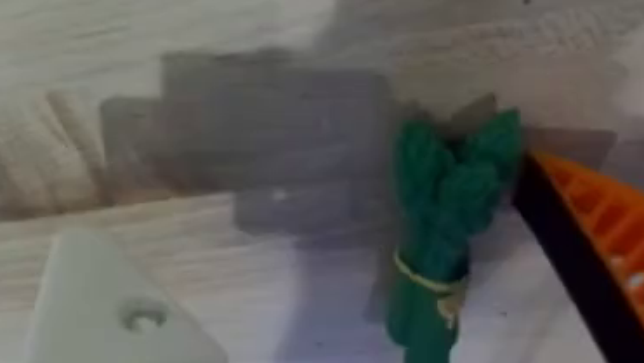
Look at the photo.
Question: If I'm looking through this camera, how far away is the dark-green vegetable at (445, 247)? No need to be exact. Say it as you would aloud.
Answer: two hundred six millimetres

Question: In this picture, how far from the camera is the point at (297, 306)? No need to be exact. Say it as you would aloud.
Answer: two hundred twenty-eight millimetres

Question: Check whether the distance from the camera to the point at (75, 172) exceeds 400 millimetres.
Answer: nope

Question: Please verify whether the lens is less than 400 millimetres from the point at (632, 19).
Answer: yep

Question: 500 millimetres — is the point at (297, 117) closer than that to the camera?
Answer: yep

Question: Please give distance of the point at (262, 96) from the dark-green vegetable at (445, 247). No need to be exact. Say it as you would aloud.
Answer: seventy-four millimetres

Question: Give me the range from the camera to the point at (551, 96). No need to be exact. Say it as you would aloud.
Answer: one hundred ninety-two millimetres

